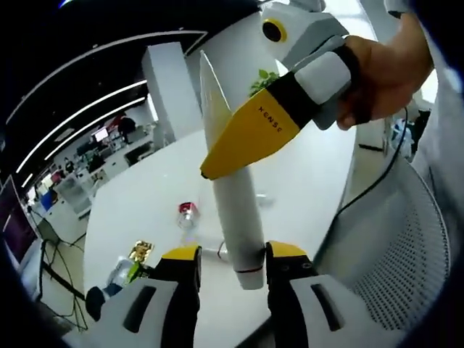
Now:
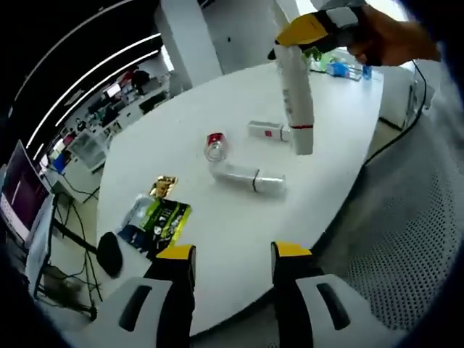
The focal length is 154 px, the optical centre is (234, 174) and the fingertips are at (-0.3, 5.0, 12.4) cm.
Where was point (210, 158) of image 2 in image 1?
[182, 226]
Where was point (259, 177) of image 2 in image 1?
[222, 250]
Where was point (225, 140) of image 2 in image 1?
[195, 209]
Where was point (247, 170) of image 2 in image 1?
[213, 241]
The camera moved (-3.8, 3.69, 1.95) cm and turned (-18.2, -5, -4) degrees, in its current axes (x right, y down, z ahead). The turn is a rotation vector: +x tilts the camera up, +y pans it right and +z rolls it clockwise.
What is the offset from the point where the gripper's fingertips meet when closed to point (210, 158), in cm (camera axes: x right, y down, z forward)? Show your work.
In image 1: (182, 226)
Lens distortion: too large to triangulate
Depth ≈ 30.8 cm
Right of the camera = (x - centre x) * depth / focal length = (210 - 234) * 30.8 / 154 = -4.8 cm
Down from the camera = (y - centre y) * depth / focal length = (158 - 174) * 30.8 / 154 = -3.2 cm
Offset = (right, down, depth) - fingertips = (-4.8, -3.2, 30.8) - (-0.3, 5.0, 12.4) = (-4.5, -8.2, 18.4) cm
Between the fingers? no
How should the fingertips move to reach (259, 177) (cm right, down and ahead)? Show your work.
In image 1: (222, 250)
Lens distortion: small
Corrected for the turn = (222, 250) rotated by (18.2, 5, 4) degrees = (233, 195)
Disparity in x = 233 - 259 = -26 px
Pixels from centre = 233 - 234 = -1 px
Depth = (focal length * move right - pixels from centre * move ahead) / disparity = (154 * (-3.8) - (-1) * 1.95) / (-26) = (-585.2 - (-1.95)) / (-26) = -583.25 / (-26) = 22.4 cm
Right of the camera = (x - centre x) * depth / focal length = (259 - 234) * 22.4 / 154 = 3.6 cm
Down from the camera = (y - centre y) * depth / focal length = (177 - 174) * 22.4 / 154 = 0.4 cm
Offset = (right, down, depth) - fingertips = (3.6, 0.4, 22.4) - (-0.3, 5.0, 12.4) = (3.9, -4.6, 10.0) cm
Between the fingers? no
